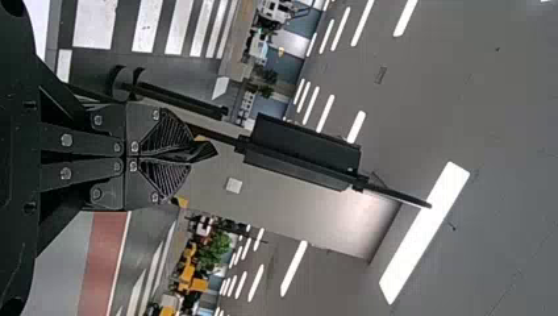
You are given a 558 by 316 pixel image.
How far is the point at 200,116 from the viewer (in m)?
2.51

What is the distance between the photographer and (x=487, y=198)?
1747 millimetres

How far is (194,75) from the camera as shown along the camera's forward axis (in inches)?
166.97

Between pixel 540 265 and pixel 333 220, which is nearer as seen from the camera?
pixel 540 265

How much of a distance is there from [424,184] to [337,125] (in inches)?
118.33

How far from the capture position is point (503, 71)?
194.0 centimetres

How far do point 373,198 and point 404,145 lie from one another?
71.4 centimetres

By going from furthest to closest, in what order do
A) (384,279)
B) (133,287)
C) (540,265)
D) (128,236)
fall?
(133,287)
(128,236)
(384,279)
(540,265)

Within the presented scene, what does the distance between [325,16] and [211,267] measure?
30.334 ft

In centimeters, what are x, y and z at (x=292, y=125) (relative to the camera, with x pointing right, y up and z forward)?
(8.1, 18.9, 175.8)

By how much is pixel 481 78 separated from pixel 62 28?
8.934 ft

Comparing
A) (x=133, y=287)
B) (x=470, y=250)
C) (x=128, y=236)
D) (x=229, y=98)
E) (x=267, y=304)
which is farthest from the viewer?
(x=229, y=98)

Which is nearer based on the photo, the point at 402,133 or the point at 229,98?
the point at 402,133

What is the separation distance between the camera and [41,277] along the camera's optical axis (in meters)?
2.14

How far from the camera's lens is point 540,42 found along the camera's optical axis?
174.4cm

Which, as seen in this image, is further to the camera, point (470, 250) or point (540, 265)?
point (470, 250)

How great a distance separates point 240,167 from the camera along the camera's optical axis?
7.944 ft

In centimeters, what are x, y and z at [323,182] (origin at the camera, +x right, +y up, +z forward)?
(27.8, -16.7, 183.2)

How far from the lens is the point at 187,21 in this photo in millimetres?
3064

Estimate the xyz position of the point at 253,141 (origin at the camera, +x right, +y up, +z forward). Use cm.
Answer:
(-15.5, 8.8, 168.3)

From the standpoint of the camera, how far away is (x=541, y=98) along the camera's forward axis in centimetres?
161.9

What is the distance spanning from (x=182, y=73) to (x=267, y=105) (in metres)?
6.62

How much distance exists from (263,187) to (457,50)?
210.1 centimetres
